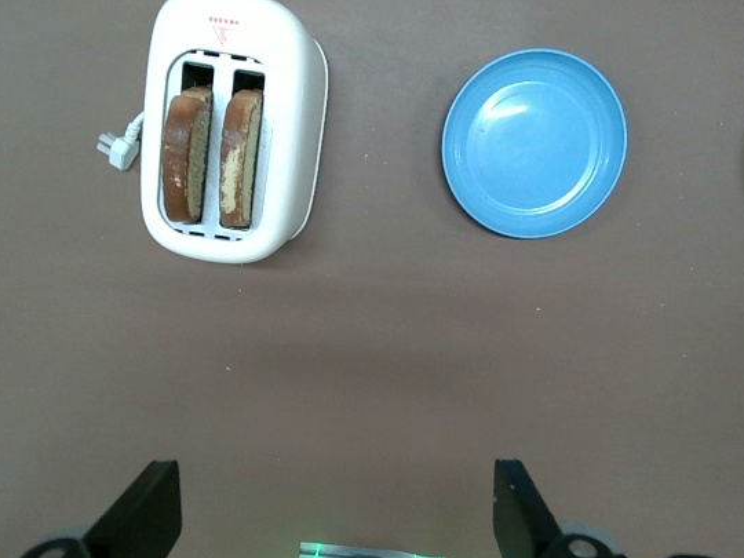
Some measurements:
In the direction the gripper is pointing, how far off is the toaster at (225, 39)? Reply in plain English.
=> 27.3 cm forward.
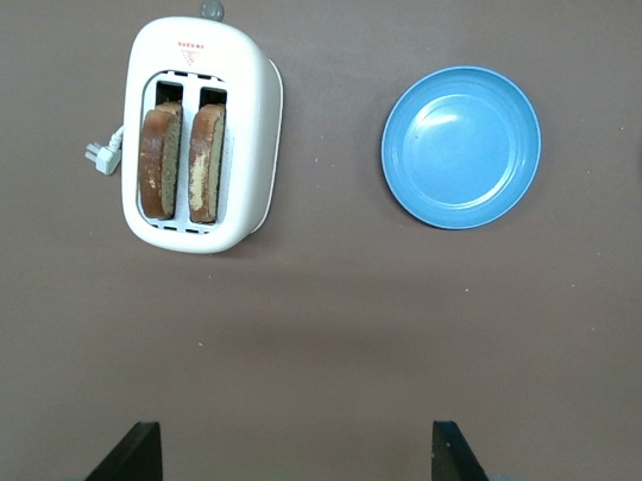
In the direction the gripper is pointing, how far off is the slice at (161, 133)? Reply in plain English.
=> 24.1 cm forward.
